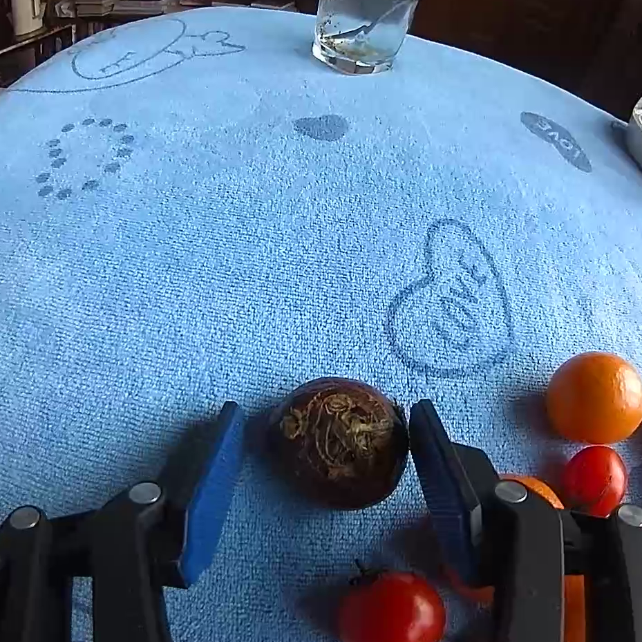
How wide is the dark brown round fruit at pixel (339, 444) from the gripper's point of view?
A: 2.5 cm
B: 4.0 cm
B
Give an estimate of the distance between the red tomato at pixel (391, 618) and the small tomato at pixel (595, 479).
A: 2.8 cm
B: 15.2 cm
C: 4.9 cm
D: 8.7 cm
D
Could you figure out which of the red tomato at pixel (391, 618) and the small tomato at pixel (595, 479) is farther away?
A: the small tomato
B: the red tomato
A
